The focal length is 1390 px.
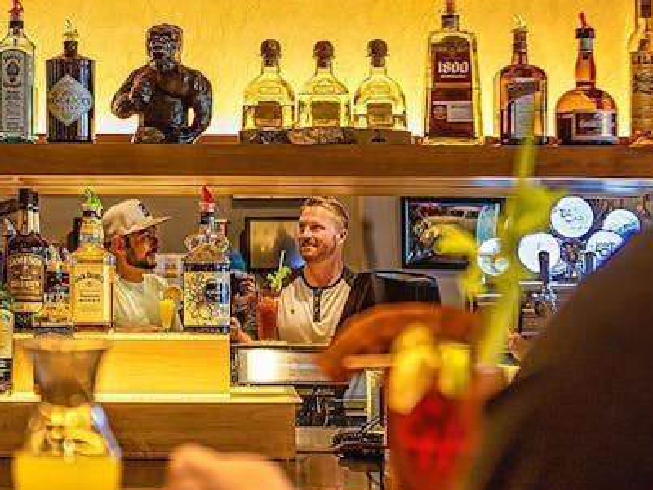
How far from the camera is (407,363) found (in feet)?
4.21

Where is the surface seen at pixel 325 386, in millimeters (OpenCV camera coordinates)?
(-4, 319, 3161)

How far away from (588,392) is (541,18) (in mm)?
2649

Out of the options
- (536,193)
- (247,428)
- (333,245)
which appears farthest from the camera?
(333,245)

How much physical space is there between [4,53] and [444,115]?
94 centimetres

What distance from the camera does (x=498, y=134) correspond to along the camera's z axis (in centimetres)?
304

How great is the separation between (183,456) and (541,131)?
6.53 ft

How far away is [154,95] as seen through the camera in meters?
2.94

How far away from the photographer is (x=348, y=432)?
10.2 feet

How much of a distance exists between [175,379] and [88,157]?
1.64ft

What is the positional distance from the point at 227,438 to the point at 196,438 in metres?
0.06

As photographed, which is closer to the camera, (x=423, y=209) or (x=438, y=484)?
(x=438, y=484)

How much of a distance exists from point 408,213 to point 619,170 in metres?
1.74

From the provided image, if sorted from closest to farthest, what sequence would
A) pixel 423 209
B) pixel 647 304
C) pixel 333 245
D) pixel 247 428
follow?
1. pixel 647 304
2. pixel 247 428
3. pixel 333 245
4. pixel 423 209

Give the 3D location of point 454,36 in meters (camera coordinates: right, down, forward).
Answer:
(0.27, -0.44, 3.01)

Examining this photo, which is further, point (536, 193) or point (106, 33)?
point (106, 33)

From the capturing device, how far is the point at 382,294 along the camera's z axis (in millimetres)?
4077

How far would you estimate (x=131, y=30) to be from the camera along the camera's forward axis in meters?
3.26

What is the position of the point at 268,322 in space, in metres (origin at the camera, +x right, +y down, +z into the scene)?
(-0.16, 0.21, 3.73)

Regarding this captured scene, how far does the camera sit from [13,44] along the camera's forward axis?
9.59 ft

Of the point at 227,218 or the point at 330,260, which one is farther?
the point at 227,218

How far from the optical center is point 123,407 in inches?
109

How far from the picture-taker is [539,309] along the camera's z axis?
11.2 ft
